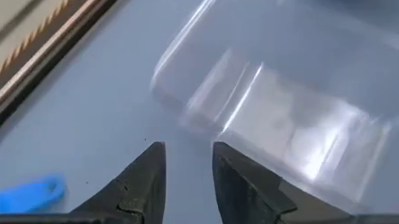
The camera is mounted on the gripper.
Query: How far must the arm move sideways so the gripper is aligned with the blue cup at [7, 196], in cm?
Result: left: 18 cm
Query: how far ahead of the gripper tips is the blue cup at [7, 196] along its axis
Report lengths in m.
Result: 0.17 m
